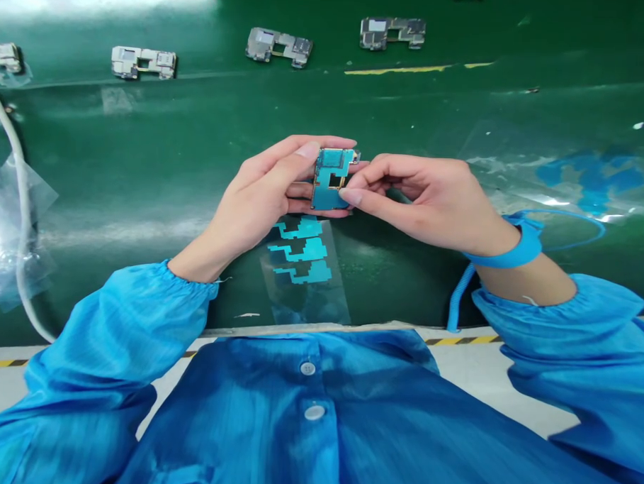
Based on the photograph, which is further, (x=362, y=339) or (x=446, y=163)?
(x=362, y=339)

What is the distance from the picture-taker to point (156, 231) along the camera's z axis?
0.22 meters

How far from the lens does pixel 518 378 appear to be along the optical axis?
31.6 centimetres

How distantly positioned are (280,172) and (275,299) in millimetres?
192

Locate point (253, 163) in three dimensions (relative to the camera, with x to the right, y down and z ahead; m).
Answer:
(-0.053, -0.081, 0.165)

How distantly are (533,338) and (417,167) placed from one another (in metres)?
0.26

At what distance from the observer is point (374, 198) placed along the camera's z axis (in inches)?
7.63

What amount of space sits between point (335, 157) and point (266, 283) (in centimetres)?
18.8

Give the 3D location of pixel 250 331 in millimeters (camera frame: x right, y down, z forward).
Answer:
(-88, 146, 259)

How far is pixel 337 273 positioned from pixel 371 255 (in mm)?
49

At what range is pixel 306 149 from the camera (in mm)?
165

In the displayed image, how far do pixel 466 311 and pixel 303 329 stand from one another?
19.8 cm

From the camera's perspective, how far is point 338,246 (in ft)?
0.89

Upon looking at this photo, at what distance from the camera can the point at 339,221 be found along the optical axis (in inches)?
10.49

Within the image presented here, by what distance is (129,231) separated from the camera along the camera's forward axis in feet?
0.72

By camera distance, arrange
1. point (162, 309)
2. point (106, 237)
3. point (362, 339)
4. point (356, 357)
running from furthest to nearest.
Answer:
point (362, 339) → point (356, 357) → point (106, 237) → point (162, 309)

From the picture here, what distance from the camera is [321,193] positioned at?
0.20 metres

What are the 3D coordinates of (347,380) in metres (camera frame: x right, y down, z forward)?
(0.030, 0.237, 0.295)

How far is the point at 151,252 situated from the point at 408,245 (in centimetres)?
30.3

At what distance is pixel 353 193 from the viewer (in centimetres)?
19.9

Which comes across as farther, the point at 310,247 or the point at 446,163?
the point at 310,247

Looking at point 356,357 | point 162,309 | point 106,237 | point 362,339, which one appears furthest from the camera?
point 362,339

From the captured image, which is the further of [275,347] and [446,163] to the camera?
[275,347]
